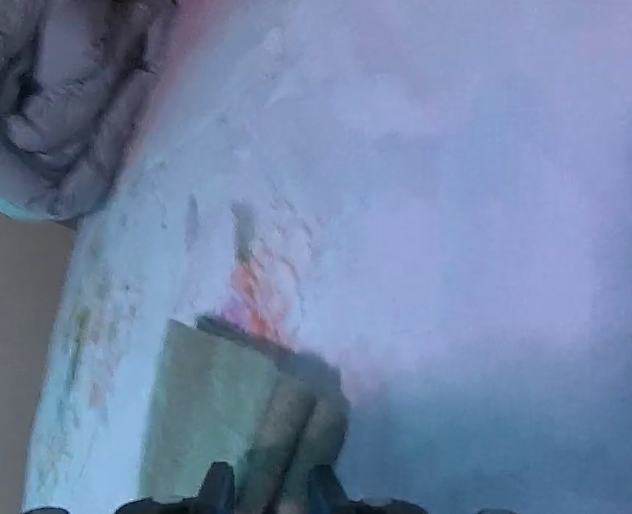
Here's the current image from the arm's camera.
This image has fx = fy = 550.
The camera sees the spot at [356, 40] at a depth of 23.8 cm.
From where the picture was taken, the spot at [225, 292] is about 27.6 cm away.
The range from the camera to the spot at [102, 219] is 83.4 cm.
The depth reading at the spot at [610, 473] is 8.7 cm.
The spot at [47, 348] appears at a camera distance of 163.1 cm.
